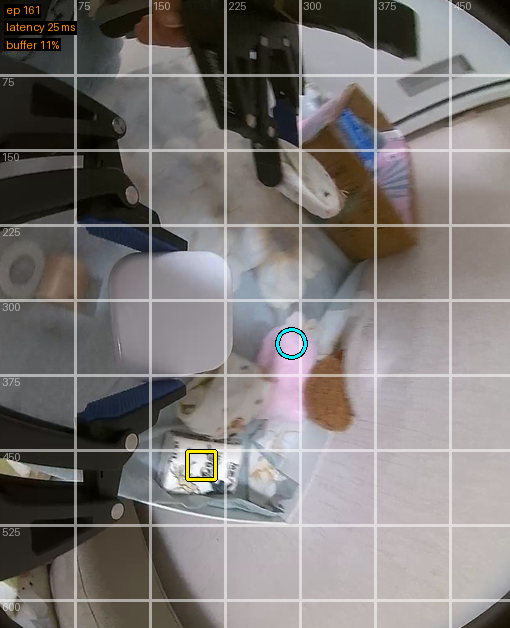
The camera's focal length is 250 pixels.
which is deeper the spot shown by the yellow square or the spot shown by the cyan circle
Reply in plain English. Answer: Checking the spot shown by the yellow square against the spot shown by the cyan circle, the farther from the camera turns out to be the spot shown by the cyan circle.
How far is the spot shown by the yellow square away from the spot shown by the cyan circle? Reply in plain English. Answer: The 3D distance between the spot shown by the yellow square and the spot shown by the cyan circle comes to 14.3 cm.
